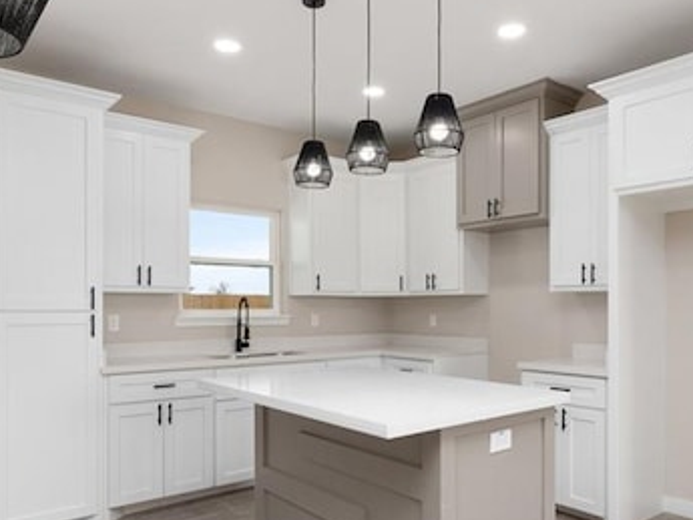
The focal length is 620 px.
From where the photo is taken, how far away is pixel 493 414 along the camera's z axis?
6.83 ft

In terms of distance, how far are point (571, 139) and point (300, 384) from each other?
2486 mm

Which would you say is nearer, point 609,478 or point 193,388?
point 609,478

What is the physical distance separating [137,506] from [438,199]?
319 centimetres

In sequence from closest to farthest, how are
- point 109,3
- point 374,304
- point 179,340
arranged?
point 109,3 < point 179,340 < point 374,304

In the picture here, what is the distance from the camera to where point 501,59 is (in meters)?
3.95

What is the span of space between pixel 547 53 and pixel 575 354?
203 cm

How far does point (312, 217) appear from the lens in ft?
17.3

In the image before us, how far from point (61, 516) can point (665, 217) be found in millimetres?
4103

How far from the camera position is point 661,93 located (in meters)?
3.29

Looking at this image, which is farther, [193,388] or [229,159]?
[229,159]

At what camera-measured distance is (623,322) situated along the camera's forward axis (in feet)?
11.6

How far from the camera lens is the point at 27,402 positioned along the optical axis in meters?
3.53

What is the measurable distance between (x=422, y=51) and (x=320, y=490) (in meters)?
2.64

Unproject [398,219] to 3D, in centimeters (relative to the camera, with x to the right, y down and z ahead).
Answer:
(47, -34, 548)

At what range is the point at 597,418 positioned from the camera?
354 centimetres

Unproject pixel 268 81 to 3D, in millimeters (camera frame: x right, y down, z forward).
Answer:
(-524, -1209, 4369)

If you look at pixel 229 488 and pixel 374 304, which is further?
pixel 374 304

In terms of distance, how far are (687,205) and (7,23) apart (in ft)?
11.8

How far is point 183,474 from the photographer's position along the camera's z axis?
4.08 m

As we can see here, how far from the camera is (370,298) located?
593 centimetres

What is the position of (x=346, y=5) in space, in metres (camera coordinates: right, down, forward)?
(0.01, -1.31, 3.31)

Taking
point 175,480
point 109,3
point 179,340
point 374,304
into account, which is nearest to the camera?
point 109,3
